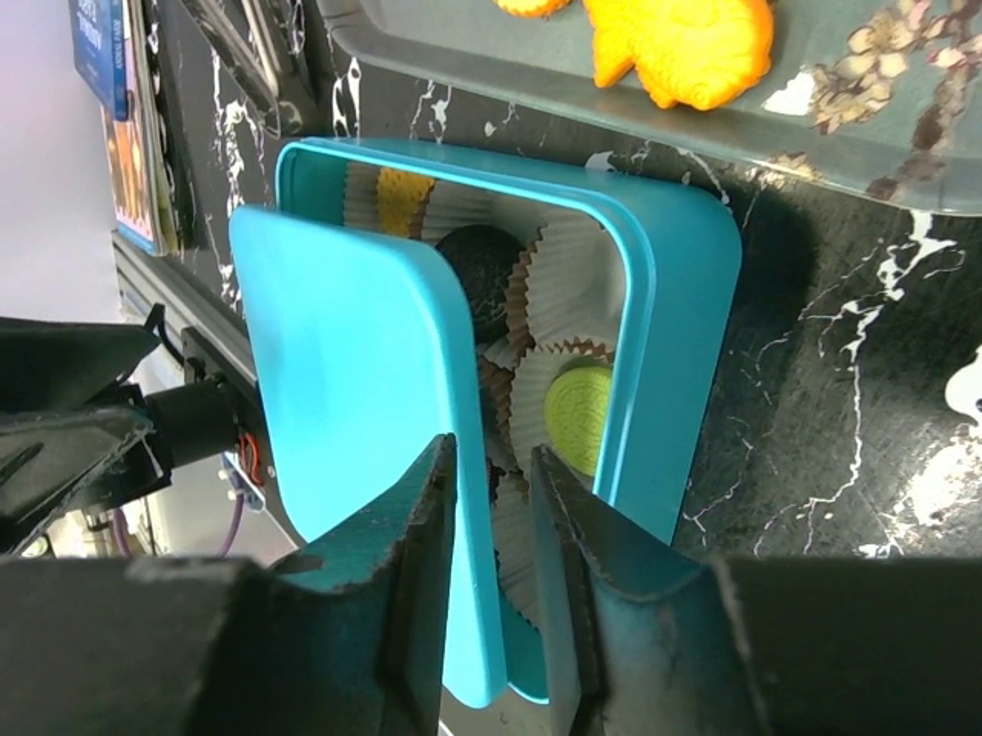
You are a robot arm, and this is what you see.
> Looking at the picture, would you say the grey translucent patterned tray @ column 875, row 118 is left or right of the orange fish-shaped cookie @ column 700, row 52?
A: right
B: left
A
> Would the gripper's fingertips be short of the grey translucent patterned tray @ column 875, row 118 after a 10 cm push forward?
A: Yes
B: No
B
